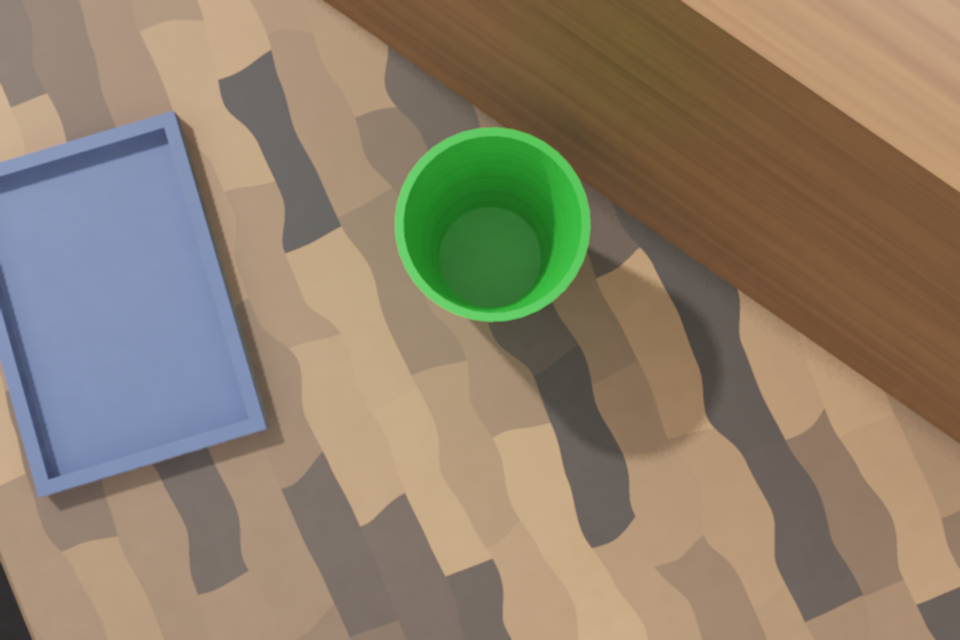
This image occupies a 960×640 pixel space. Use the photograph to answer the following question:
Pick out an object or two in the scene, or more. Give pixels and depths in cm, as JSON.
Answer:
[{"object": "cup", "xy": [492, 224], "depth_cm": 62.9}]

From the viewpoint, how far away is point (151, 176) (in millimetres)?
632

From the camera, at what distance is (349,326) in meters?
0.630

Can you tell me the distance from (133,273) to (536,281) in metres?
0.170

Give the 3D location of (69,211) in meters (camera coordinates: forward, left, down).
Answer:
(0.631, 0.174, -0.046)

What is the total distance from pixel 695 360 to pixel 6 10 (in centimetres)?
33.1

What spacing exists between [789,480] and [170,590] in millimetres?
263

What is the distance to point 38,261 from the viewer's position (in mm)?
629

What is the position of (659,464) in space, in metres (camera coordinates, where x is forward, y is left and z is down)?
(0.626, -0.075, 0.061)

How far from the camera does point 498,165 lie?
0.568 metres

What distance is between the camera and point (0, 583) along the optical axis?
1.040 metres

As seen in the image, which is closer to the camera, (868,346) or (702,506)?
(868,346)

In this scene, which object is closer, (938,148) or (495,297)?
(938,148)

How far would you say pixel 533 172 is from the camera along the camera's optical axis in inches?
22.11

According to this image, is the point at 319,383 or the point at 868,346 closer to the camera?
the point at 868,346

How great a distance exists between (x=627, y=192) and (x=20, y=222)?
0.256 m

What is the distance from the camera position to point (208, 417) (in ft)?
2.047

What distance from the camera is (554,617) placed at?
24.43 inches
